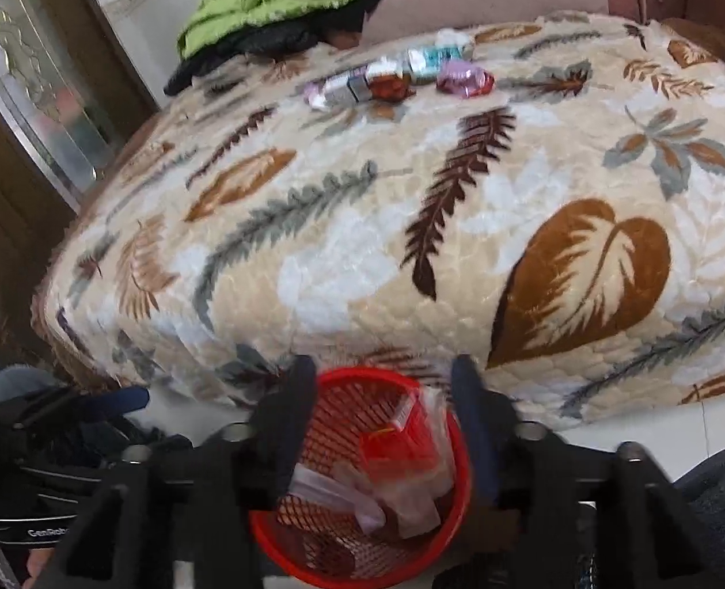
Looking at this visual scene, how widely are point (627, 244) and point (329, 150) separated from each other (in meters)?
0.309

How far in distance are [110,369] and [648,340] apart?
2.523 feet

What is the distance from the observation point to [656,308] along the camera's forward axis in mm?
183

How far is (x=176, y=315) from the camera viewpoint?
336mm

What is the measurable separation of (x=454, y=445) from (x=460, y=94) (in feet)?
1.273

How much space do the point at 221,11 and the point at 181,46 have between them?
6.44 inches

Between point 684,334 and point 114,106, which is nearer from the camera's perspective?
point 684,334

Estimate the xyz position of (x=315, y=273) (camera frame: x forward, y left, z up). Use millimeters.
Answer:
(280, 38, 17)

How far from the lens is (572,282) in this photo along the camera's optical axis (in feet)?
0.674

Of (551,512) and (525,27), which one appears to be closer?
(551,512)

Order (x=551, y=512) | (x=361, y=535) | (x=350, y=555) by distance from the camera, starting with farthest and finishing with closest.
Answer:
1. (x=361, y=535)
2. (x=350, y=555)
3. (x=551, y=512)

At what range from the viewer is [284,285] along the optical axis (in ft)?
0.945

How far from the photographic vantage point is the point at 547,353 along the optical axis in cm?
23.9

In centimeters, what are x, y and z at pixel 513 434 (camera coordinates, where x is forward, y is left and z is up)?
(7.8, -3.7, -3.6)

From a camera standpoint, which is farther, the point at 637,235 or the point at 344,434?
the point at 344,434

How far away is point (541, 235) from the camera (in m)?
0.223

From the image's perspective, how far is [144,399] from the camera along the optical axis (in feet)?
0.687

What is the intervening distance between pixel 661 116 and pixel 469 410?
0.381 meters

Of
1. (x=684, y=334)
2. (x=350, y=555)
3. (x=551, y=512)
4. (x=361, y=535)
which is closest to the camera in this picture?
(x=551, y=512)

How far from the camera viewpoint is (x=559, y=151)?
0.834ft

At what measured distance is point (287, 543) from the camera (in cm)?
26.6

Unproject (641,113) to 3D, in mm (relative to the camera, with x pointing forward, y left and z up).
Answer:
(249, -292, 188)

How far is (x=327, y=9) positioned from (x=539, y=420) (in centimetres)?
91.1
